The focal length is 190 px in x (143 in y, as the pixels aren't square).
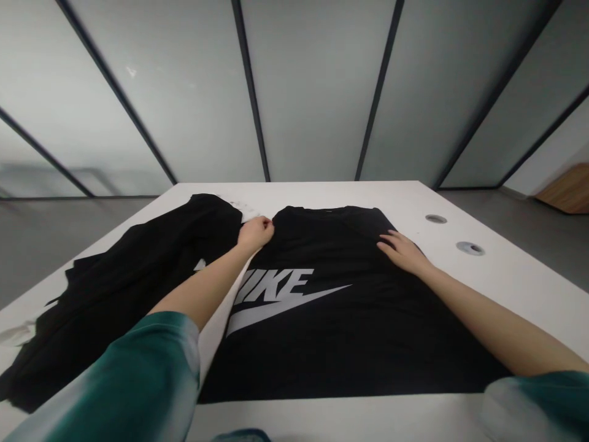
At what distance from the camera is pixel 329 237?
538mm

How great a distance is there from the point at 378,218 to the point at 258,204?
1.490 feet

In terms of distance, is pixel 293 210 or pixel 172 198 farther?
pixel 172 198

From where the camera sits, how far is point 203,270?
1.119 ft

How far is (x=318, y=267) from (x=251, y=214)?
0.372 meters

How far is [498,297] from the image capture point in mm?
358

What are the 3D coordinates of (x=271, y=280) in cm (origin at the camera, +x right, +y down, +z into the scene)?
(-5.1, 17.8, 43.4)

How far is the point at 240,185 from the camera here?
925mm

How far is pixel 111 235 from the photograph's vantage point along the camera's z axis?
642 mm

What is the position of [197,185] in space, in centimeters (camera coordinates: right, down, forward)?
(-47.6, -23.2, 98.1)

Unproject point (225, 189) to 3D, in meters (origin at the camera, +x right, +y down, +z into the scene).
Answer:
(-0.311, -0.187, 0.900)

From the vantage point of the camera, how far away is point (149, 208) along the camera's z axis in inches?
30.82

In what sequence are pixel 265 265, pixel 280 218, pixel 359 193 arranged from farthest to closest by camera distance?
1. pixel 359 193
2. pixel 280 218
3. pixel 265 265

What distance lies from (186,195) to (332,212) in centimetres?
61.7

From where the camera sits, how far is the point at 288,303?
37.3 centimetres

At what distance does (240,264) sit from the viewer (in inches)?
14.95

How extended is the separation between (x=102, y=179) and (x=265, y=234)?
316.0 cm

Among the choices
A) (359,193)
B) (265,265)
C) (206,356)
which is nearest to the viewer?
(206,356)

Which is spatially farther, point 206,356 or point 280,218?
point 280,218

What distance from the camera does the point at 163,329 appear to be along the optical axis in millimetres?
239

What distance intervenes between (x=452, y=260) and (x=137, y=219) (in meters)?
0.996

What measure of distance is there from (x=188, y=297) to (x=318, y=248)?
30.5cm

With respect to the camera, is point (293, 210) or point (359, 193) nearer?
point (293, 210)
